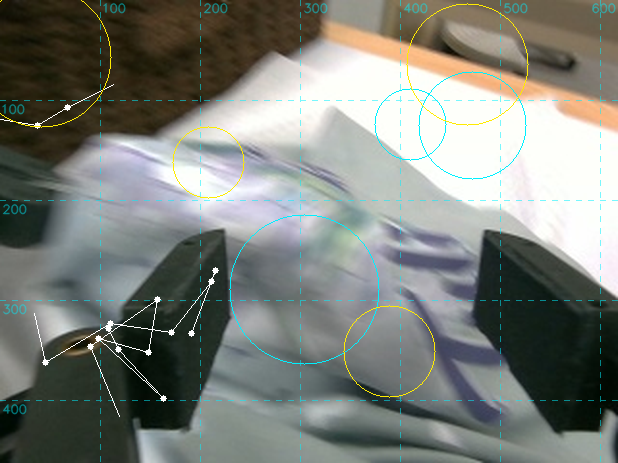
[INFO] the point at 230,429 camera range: 0.152 m
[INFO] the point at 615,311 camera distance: 0.065 m
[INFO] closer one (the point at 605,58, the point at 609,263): the point at 609,263
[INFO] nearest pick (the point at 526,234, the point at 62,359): the point at 62,359
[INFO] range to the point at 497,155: 0.311 m
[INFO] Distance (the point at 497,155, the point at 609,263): 0.108 m
